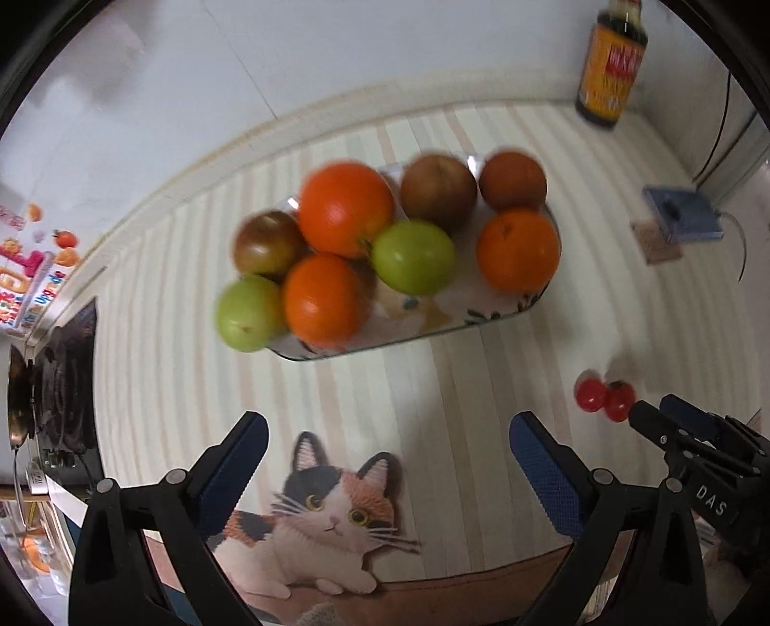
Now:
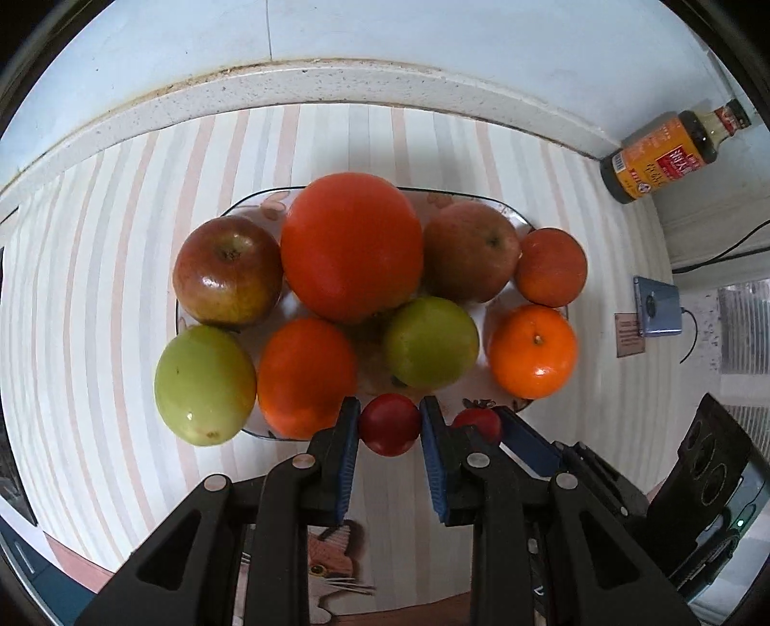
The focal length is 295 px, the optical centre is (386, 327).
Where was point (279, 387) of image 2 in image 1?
[295, 295]
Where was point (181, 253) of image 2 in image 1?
[235, 237]
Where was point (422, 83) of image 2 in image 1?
[387, 98]
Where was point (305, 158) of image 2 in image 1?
hidden
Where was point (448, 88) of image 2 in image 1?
[408, 94]
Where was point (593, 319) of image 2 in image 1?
[604, 233]
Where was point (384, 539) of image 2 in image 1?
[423, 475]
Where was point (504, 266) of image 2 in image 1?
[451, 184]
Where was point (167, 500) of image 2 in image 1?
hidden
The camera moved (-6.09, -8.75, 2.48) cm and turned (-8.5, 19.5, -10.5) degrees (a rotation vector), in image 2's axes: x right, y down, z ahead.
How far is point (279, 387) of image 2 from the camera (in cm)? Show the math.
Match in image 1: (295, 295)
Lens distortion: small
Without the rotation = (295, 295) rotated by (8.5, -19.5, 10.5) degrees = (175, 208)
Parallax in y = 208 - 387 = -179 px
Pixels from centre = 208 - 327 = -119 px
Depth = (focal length * move down - pixels from centre * move ahead) / parallax = (295 * (-8.75) - (-119) * 2.48) / (-179) = (-2581.25 - (-295.12)) / (-179) = -2286.13 / (-179) = 12.8 cm
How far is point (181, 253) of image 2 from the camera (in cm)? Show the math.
Match in image 1: (235, 237)
Lens distortion: too large to triangulate
Depth by eye: about 11.8 cm
